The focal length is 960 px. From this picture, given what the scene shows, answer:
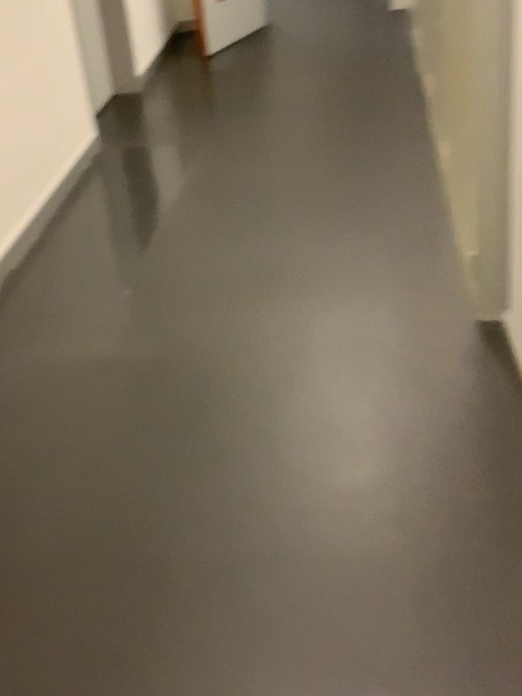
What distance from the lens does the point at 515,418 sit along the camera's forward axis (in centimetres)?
239

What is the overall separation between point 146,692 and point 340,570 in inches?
18.2

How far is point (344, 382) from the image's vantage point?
8.55 feet

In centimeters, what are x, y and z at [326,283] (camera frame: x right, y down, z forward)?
(21, -21, 315)

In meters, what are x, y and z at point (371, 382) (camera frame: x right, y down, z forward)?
(0.29, 0.09, 2.59)

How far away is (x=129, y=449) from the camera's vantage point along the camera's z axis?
7.96 ft

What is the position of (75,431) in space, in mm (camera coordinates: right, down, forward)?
(-487, 219, 2517)

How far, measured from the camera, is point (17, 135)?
12.7ft

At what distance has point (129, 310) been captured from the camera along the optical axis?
3115 millimetres

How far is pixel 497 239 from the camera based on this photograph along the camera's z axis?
241cm

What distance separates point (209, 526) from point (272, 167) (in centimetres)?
242

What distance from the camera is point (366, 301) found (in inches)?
119

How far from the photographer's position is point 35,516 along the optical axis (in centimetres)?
222

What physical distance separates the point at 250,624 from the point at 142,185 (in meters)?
2.63

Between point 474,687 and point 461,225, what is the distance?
1531mm

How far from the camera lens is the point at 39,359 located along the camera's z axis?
2.88 meters
